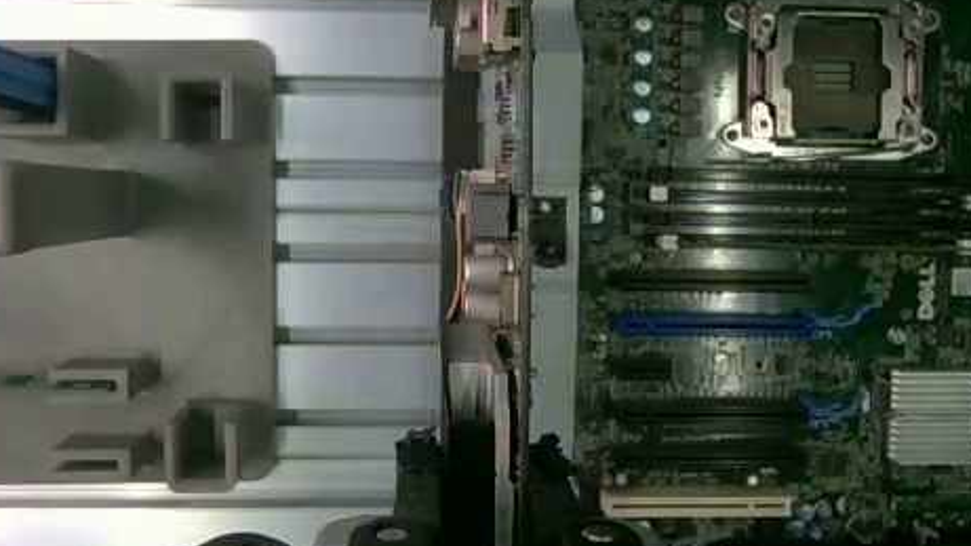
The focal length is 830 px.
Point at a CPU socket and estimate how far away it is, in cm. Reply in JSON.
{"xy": [835, 60], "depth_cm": 38.1}
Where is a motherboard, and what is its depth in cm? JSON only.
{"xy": [849, 154], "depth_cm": 38.3}
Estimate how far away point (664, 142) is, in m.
0.380
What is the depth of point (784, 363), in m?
0.387
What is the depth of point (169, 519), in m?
0.398
